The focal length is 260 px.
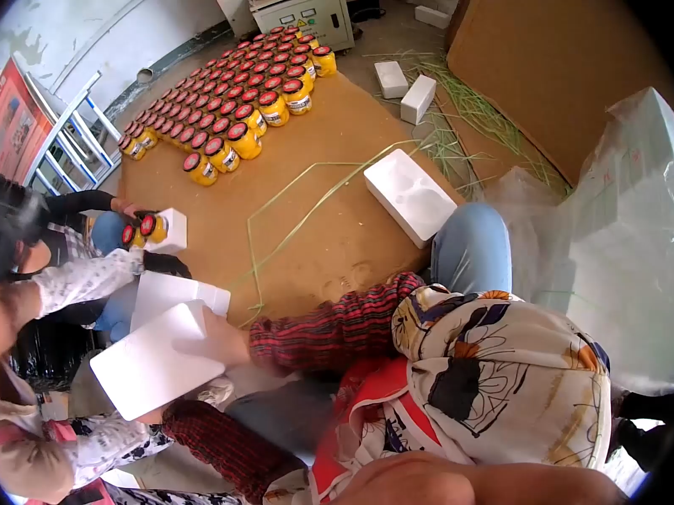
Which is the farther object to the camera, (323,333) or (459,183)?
(459,183)

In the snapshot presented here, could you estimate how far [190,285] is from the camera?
50.4cm

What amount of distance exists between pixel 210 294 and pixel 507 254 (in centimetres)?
64.1

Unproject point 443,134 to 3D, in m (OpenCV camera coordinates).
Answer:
(0.455, -0.492, 0.937)

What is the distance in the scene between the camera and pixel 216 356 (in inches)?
12.14

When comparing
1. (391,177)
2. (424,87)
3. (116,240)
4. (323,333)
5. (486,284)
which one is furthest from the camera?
(424,87)

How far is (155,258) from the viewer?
53.9cm

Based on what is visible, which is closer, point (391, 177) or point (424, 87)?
point (391, 177)

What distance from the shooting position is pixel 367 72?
1118mm

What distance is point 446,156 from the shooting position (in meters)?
0.906

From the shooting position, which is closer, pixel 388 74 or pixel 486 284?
pixel 486 284

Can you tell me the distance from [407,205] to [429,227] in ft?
0.238

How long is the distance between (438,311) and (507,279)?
0.870 ft

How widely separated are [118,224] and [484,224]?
1.083 meters

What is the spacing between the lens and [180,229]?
26.93 inches

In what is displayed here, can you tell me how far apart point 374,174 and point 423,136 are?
1.774ft

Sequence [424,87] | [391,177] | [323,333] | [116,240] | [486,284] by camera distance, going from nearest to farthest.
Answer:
[323,333]
[486,284]
[391,177]
[116,240]
[424,87]

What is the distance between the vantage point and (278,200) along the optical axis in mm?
703

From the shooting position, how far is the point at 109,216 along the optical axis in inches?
26.04

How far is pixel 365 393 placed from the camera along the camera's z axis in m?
0.273

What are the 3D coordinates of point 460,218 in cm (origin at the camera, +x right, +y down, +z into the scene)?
(23.5, -6.5, 45.1)

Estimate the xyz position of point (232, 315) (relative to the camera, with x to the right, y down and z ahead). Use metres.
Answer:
(-0.274, 0.166, 0.628)

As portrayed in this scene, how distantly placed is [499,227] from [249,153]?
701mm
